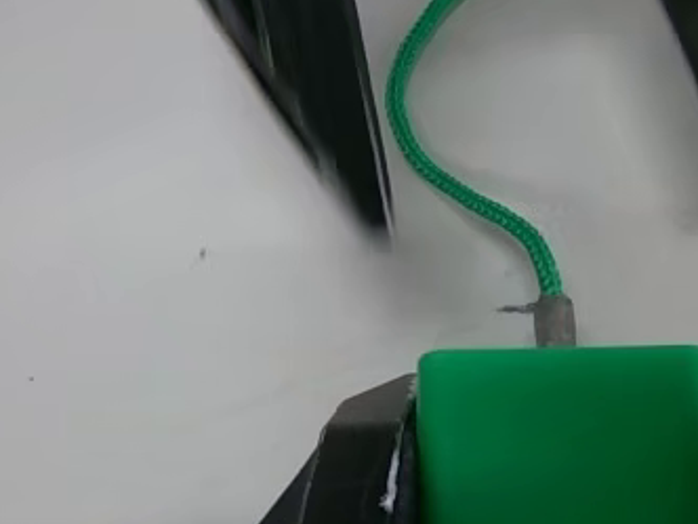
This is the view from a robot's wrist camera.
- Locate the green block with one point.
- (572, 506)
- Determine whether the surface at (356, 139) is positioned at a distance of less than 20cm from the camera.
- Yep.
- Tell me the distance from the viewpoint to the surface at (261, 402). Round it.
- 10cm.
